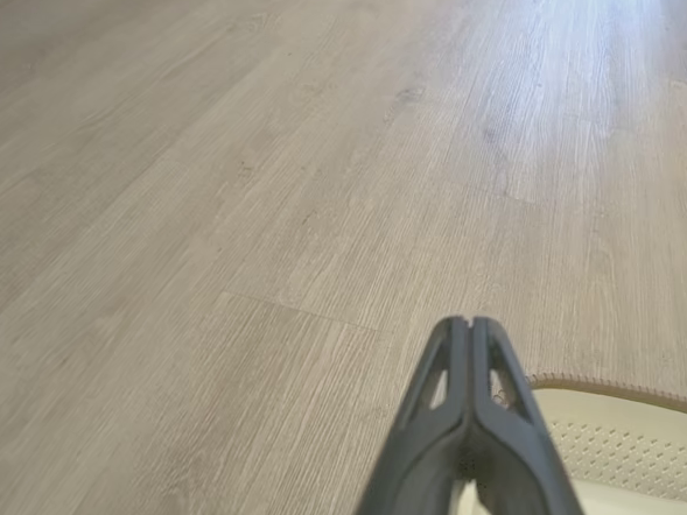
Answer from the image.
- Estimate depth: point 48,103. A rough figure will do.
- 96 cm, roughly.
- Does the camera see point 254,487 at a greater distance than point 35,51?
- no
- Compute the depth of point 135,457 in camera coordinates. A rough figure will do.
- I'd estimate 56 cm.
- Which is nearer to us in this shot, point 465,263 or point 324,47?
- point 465,263
